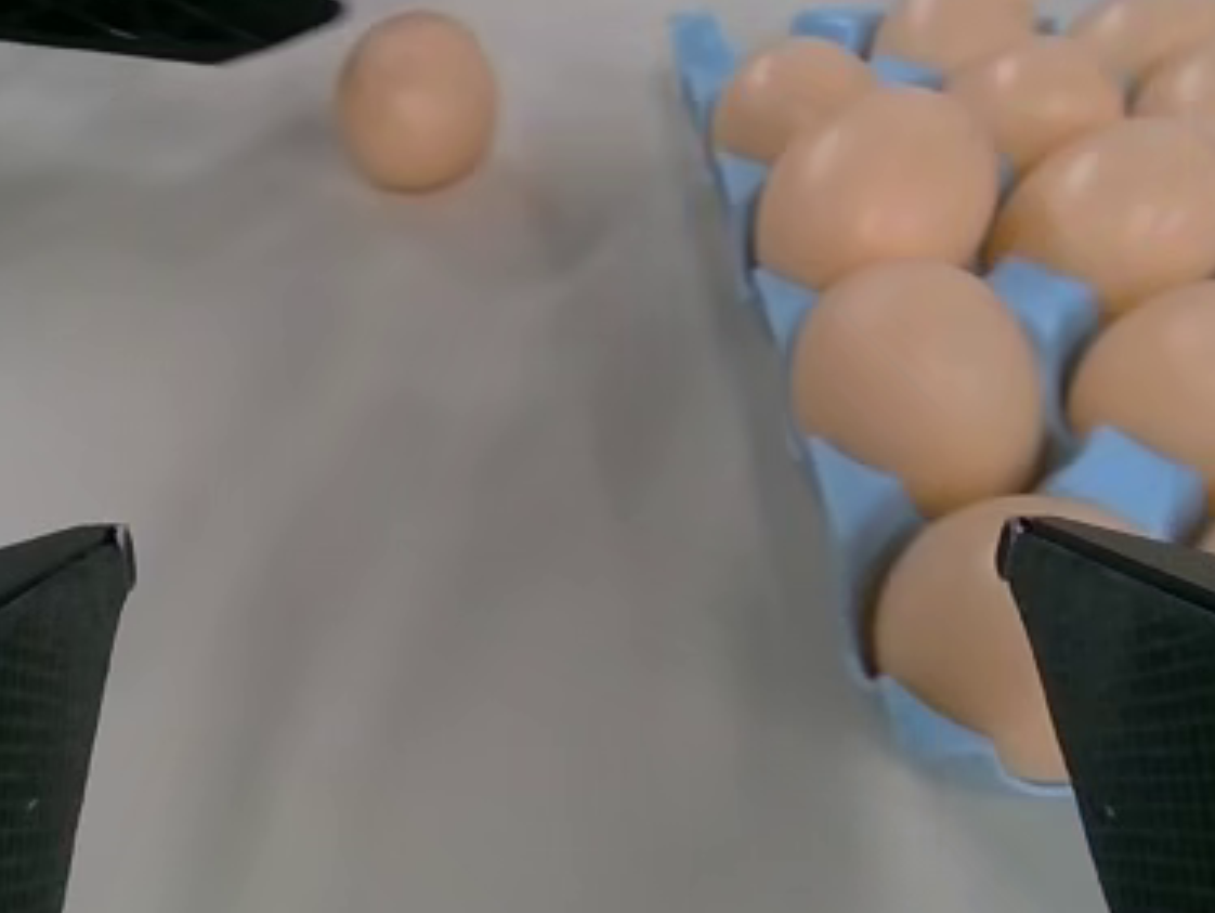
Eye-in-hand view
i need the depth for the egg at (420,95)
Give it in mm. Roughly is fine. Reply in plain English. From the viewpoint of this photo, the egg at (420,95) is 305 millimetres away.
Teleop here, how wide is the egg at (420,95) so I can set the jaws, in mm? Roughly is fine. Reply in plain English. A gripper closing on the egg at (420,95) needs an opening of about 40 millimetres.
